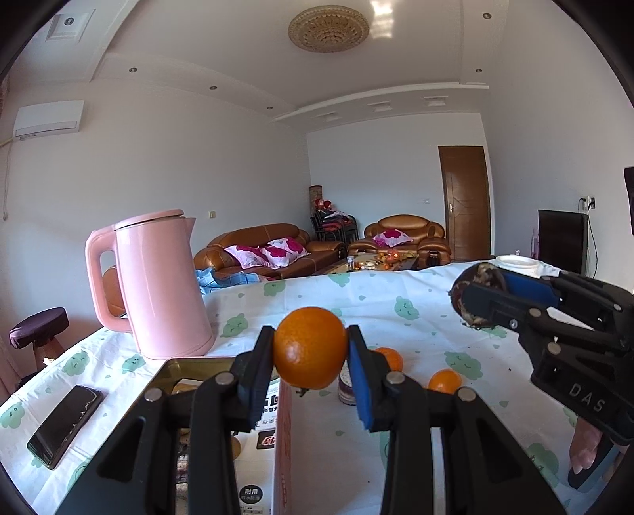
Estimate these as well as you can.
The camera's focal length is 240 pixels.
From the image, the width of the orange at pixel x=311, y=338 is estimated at 33 mm.
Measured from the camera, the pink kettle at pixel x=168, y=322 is 307 mm away.
